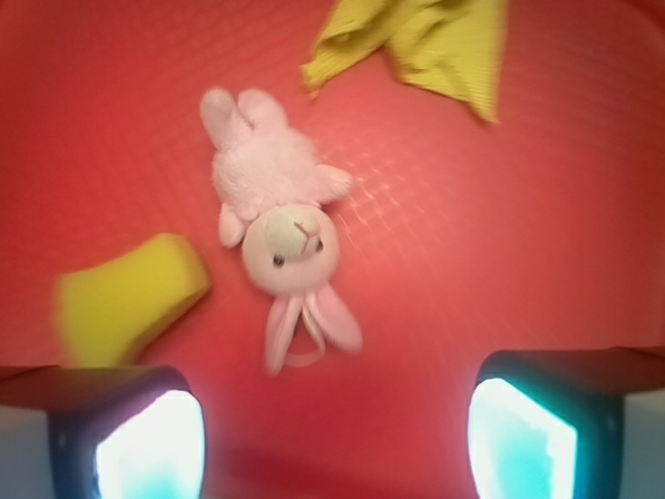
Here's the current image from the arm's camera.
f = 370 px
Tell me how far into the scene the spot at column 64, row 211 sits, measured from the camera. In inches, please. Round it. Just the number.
6

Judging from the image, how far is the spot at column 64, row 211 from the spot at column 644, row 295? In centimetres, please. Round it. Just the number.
28

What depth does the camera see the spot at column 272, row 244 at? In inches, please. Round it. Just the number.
5

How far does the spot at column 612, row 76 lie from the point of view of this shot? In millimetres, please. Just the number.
176

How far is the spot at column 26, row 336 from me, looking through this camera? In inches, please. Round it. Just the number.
6

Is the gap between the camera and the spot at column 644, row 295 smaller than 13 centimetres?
no

